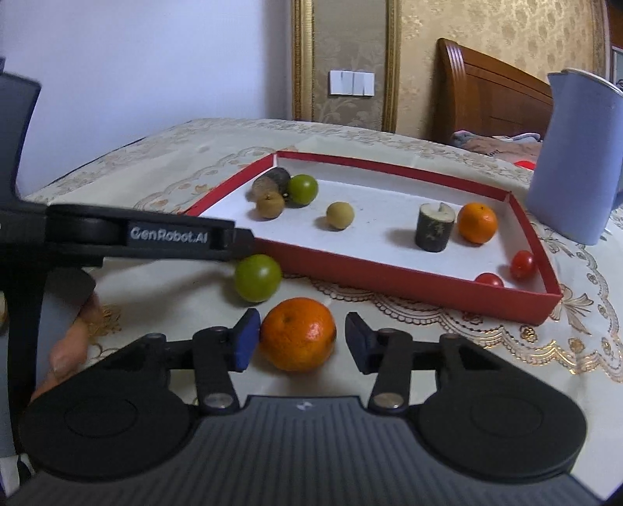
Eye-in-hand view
the point at <83, 132> z distance from camera: 26.9 inches.
range the tangerine at pixel <298, 334> to the point at <525, 227>: 10.6 inches.
the tangerine at pixel <298, 334> observed depth: 4.7 inches.
camera depth of the point at <416, 193>: 13.2 inches.
the point at <525, 227> distance to camera: 9.4 inches.
